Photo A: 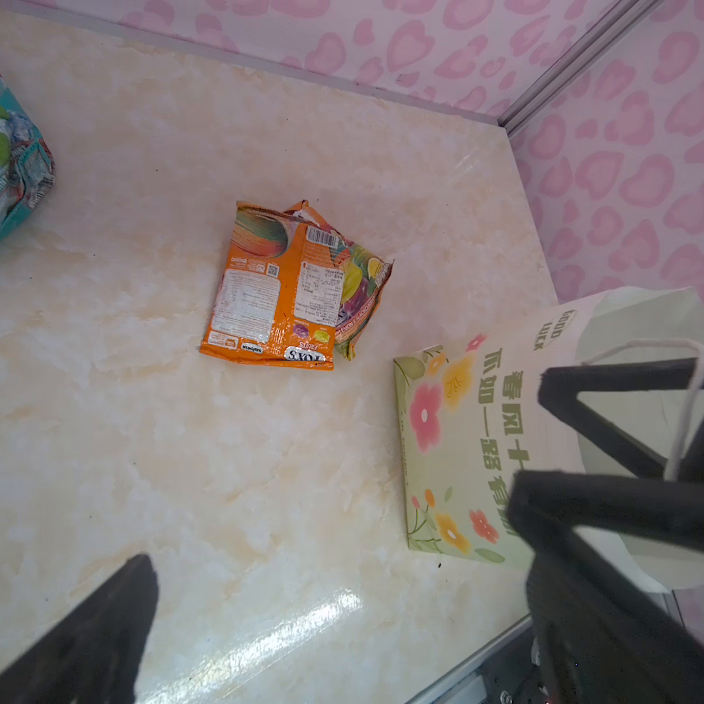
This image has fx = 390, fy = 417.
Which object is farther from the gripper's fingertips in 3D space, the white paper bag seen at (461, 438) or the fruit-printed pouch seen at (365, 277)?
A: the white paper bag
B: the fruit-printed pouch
B
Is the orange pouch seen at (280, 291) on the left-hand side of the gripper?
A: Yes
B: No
A
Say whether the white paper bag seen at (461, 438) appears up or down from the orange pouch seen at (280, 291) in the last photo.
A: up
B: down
B
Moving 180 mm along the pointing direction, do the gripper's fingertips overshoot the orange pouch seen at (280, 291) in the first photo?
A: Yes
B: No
B
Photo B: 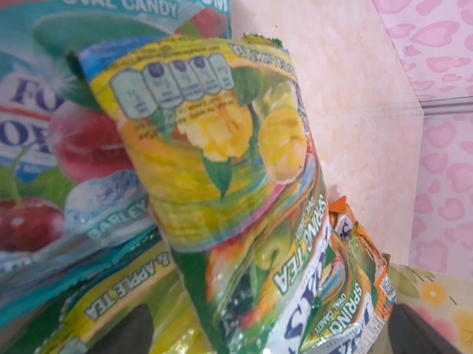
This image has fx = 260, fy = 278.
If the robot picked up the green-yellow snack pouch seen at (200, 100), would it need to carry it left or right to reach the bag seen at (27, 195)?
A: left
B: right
A
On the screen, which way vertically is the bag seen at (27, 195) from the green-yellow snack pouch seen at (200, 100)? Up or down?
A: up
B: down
B
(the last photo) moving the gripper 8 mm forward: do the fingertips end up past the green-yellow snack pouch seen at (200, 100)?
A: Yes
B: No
B
